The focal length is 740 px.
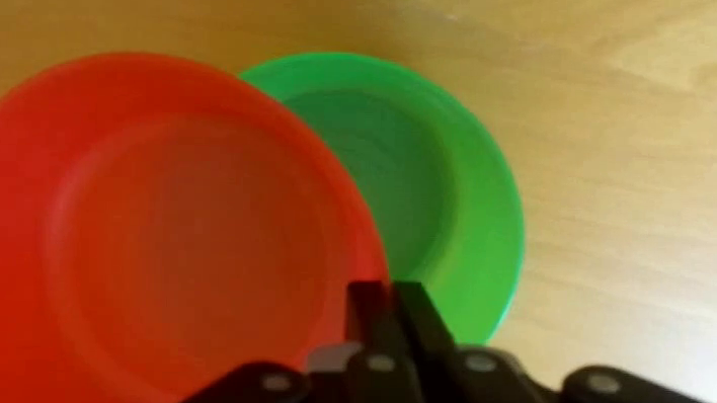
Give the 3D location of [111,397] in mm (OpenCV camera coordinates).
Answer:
(-72, 57, 206)

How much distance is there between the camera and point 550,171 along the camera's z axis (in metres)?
0.27

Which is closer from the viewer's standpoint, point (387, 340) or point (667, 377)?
point (387, 340)

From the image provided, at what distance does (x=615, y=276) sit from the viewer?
11.14 inches

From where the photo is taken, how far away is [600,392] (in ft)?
0.40

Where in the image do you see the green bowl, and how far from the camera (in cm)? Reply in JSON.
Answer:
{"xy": [492, 230], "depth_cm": 25.5}

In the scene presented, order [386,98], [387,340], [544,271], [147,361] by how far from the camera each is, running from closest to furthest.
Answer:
[387,340]
[147,361]
[386,98]
[544,271]

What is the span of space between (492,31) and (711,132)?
7.9 centimetres

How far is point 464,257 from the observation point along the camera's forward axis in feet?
0.87

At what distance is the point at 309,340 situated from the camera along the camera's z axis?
21.1 centimetres

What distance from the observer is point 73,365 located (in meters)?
0.20

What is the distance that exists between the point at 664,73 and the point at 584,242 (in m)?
0.06

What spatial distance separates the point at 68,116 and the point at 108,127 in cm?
1.3

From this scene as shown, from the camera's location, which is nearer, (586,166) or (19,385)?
(19,385)

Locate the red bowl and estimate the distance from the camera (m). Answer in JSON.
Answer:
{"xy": [192, 240], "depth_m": 0.208}

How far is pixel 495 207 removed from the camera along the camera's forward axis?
253 millimetres

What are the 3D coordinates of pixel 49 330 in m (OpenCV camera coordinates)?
(-0.088, 0.037, 0.200)

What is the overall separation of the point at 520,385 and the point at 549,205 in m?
0.16

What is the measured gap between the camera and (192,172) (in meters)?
0.20
